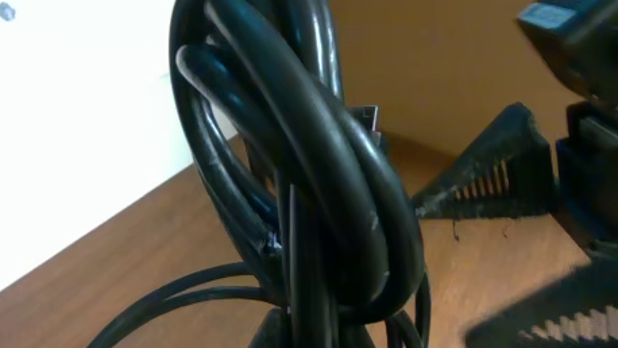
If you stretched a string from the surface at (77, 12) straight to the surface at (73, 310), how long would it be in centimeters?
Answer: approx. 37.4 centimetres
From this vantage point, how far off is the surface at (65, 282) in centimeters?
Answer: approx. 60.2 centimetres
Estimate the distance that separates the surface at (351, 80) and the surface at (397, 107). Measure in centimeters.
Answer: approx. 11.9 centimetres
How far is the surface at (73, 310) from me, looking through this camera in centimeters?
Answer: approx. 56.6 centimetres
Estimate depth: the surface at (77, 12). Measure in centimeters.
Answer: approx. 54.1 centimetres
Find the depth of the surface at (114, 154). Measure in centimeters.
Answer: approx. 66.5 centimetres
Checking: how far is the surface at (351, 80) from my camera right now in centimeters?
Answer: approx. 97.0 centimetres
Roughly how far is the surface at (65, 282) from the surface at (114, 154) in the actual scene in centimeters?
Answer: approx. 19.3 centimetres
